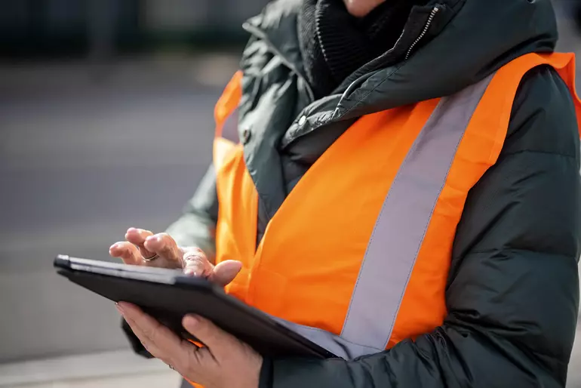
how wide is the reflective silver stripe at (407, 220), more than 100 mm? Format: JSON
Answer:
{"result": false}
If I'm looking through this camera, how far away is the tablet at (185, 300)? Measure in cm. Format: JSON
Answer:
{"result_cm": 89.5}
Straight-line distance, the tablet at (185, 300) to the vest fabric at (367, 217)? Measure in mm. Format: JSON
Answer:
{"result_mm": 217}
